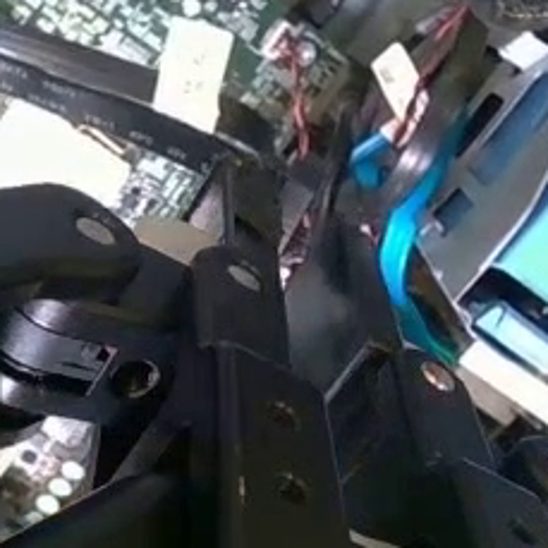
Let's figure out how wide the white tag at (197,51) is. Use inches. 0.5 in.
